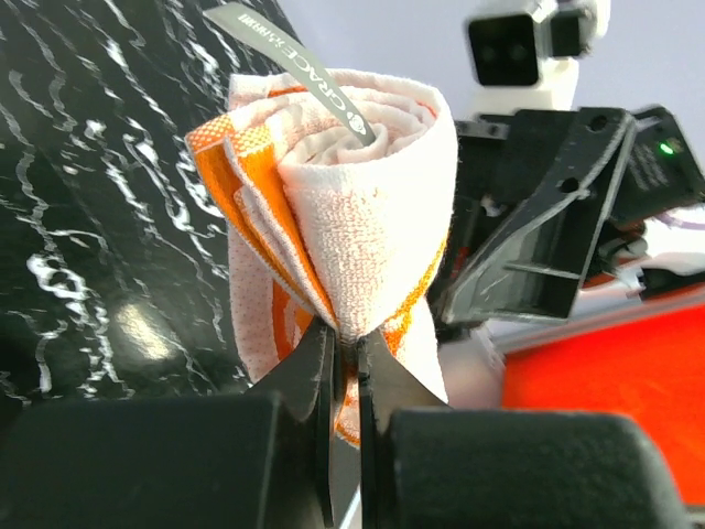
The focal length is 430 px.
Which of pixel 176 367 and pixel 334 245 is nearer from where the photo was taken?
pixel 334 245

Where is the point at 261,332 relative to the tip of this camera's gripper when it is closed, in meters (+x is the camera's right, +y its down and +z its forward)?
(-0.031, 0.003, 0.004)

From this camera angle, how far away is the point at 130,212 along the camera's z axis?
382 millimetres

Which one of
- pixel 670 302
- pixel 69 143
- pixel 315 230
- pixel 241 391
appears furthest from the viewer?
pixel 670 302

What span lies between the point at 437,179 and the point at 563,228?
0.121 metres

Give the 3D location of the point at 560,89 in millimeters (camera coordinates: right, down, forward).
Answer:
(114, -99, 235)

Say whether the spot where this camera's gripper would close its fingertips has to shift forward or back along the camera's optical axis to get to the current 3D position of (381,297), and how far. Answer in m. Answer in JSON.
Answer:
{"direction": "back", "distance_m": 0.025}

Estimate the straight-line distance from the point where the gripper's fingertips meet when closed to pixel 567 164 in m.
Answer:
0.125

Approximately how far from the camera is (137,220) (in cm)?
38.4

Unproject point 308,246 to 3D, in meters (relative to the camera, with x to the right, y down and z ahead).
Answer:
(-0.012, -0.006, 0.116)

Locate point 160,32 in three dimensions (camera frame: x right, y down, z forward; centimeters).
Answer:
(-22.2, -27.0, 48.6)

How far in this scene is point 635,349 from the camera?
30.72 inches

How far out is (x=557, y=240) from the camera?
0.680 feet

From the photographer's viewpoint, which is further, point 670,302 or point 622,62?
point 670,302

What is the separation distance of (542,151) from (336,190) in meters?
0.160

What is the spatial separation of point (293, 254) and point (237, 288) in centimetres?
4.3

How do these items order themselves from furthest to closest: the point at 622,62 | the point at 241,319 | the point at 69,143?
1. the point at 622,62
2. the point at 69,143
3. the point at 241,319

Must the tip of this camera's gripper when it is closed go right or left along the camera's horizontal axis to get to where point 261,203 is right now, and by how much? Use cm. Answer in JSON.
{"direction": "left", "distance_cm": 2.2}

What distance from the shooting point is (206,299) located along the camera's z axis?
41.3cm

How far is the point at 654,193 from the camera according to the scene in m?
0.250

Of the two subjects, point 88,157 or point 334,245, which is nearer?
point 334,245

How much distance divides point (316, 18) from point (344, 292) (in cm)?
78.4

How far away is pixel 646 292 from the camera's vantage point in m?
0.521

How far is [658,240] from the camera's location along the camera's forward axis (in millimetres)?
375

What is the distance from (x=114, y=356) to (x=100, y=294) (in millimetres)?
50

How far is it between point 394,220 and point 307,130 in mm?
36

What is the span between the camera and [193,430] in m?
0.038
